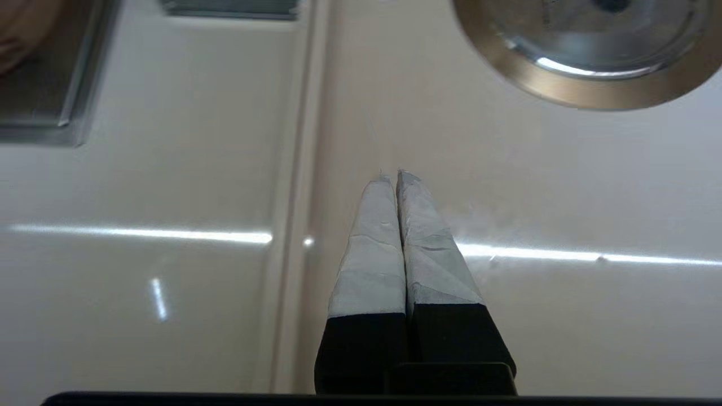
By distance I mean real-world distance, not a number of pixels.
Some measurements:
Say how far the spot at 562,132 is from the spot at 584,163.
About 3.4 cm
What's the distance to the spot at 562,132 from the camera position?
About 32.8 cm
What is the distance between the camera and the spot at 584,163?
About 31.7 cm
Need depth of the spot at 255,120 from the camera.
About 31.8 cm
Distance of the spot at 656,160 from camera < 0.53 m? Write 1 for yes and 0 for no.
1
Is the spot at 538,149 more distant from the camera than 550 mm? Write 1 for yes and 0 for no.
0
